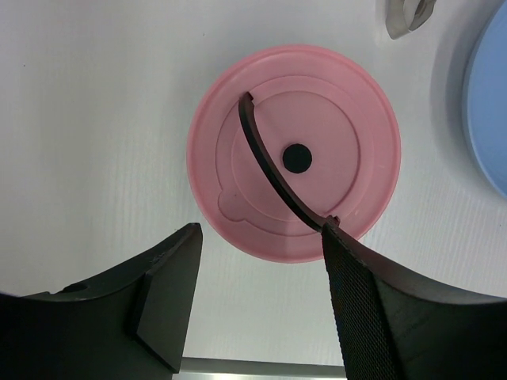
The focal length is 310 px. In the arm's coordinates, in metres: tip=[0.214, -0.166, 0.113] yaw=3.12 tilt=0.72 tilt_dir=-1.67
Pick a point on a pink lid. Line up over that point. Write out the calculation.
Pink lid: at (318, 102)
Spot straight below the gripper: (255, 213)
Offset right in the picture ≈ 0.034 m
Offset up in the picture ≈ 0.063 m
Picture right, in the arm's axes = (cos(yaw), sin(yaw)) = (cos(3.12), sin(3.12)) = (-1.000, 0.022)
Picture up, in the arm's axes = (-sin(yaw), cos(yaw)) = (-0.022, -1.000)
Move = offset right · picture right + offset up · picture up = 0.034 · (-1.000, 0.022) + 0.063 · (-0.022, -1.000) = (-0.035, -0.062) m
New position = tip + move = (0.214, -0.166) + (-0.035, -0.062) = (0.179, -0.228) m
Distance to move = √((-0.035)² + (-0.062)²) = 0.071 m
Lined up before the move (within 0.02 m)? 0.071 ≥ 0.02, so no
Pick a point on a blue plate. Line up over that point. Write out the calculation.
Blue plate: at (485, 91)
Spot straight below the gripper: (255, 213)
Offset right in the picture ≈ 0.180 m
Offset up in the picture ≈ 0.081 m
Picture right, in the arm's axes = (cos(yaw), sin(yaw)) = (cos(3.12), sin(3.12)) = (-1.000, 0.022)
Picture up, in the arm's axes = (-sin(yaw), cos(yaw)) = (-0.022, -1.000)
Move = offset right · picture right + offset up · picture up = 0.180 · (-1.000, 0.022) + 0.081 · (-0.022, -1.000) = (-0.182, -0.077) m
New position = tip + move = (0.214, -0.166) + (-0.182, -0.077) = (0.032, -0.243) m
Distance to move = √((-0.182)² + (-0.077)²) = 0.198 m
Lined up before the move (within 0.02 m)? 0.198 ≥ 0.02, so no
